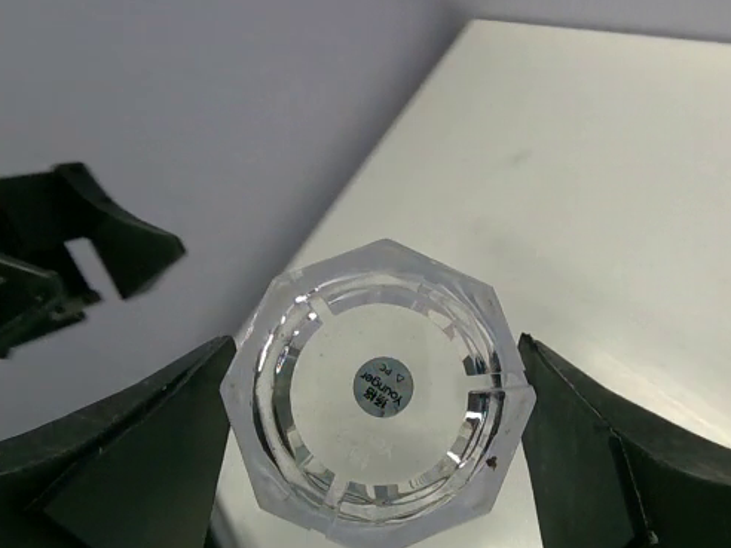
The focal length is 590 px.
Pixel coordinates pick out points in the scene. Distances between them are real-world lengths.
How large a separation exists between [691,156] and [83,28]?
25.19 inches

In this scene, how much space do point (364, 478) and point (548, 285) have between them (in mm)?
442

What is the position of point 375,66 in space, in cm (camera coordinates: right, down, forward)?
(1.5, -29.9, 83.8)

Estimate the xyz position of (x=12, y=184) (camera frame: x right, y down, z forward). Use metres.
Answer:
(-0.221, -0.056, 0.374)

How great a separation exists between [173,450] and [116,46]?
2.256 feet

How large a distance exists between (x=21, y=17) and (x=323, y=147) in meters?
0.38

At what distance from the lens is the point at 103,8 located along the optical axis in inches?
25.95

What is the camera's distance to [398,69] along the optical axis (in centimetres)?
85.7

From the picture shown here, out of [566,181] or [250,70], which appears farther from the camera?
[250,70]

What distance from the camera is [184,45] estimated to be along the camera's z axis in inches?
28.03

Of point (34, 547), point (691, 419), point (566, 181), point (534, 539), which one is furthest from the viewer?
point (566, 181)

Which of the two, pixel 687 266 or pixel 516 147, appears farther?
pixel 516 147

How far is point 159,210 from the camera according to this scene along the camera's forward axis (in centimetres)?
77.2

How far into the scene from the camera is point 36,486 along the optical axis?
69mm

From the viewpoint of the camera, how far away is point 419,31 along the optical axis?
851 mm

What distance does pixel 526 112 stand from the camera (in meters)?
0.66

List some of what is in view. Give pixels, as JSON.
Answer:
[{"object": "clear tumbler", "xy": [373, 398]}]

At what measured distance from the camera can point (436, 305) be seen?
129 mm
